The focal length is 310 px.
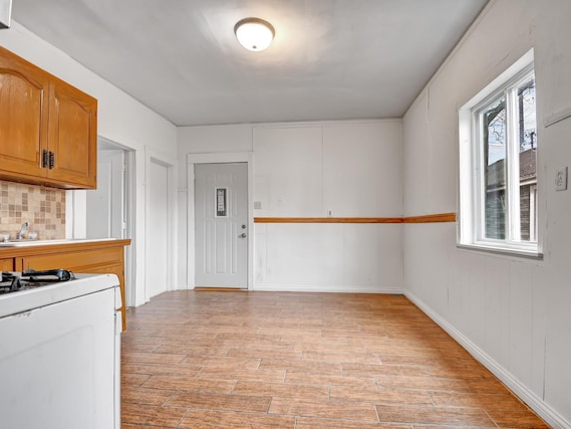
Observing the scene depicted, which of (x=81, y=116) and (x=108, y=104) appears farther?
(x=108, y=104)

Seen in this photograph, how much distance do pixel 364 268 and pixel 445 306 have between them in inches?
65.4

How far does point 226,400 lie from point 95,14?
2.77 meters

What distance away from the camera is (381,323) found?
3169 mm

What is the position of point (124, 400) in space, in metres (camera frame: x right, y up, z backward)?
(-0.93, -1.08, -1.83)

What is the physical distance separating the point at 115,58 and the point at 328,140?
283cm

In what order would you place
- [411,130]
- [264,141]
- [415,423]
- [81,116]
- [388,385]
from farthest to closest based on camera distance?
[264,141] → [411,130] → [81,116] → [388,385] → [415,423]

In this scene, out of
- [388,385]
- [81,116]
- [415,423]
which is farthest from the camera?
[81,116]

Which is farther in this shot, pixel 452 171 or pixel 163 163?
pixel 163 163

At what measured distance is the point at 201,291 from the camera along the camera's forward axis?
471 centimetres

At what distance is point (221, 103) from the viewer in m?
4.04

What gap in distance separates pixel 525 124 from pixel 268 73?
2283mm

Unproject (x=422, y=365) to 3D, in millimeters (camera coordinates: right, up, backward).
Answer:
(998, -1091, -2223)

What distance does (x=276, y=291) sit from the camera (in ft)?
15.2

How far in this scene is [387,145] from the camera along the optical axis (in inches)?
179

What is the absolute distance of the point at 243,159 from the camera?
15.7 feet

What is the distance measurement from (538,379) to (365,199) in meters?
3.16

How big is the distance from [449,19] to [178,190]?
160 inches

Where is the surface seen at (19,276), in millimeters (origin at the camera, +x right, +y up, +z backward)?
(-659, -154, -793)

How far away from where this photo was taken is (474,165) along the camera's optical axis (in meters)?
2.54

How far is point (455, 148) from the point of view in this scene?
8.79 ft

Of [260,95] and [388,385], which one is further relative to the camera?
[260,95]

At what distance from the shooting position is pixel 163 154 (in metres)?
4.51
